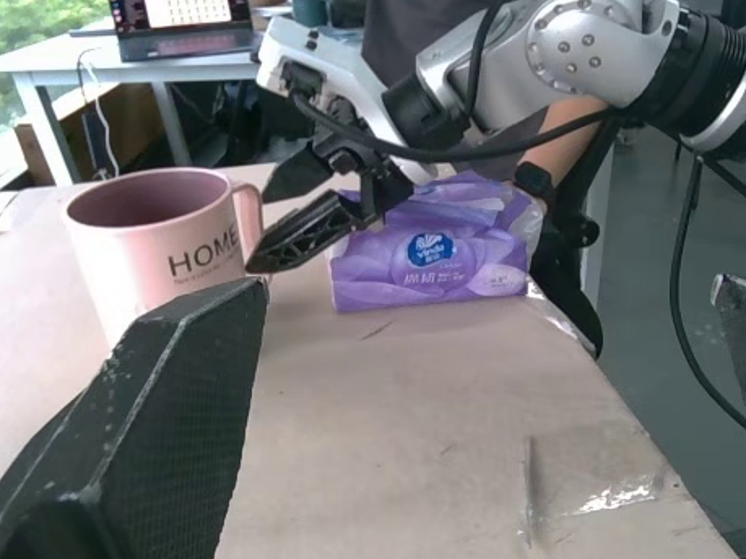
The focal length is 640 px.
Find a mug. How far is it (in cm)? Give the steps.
Pixel: (161, 236)
Opposite edges: (84, 273), (260, 207)
Apparent span = sqrt((260 - 84)^2 + (273 - 207)^2) = 188 px
Physical span: about 9.3 cm
Depth = focal length * physical span / apparent span = 640 * 9.3 / 188 = 31.7 cm
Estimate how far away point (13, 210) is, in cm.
54.3
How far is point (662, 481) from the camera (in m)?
0.274
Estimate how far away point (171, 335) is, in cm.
7.1
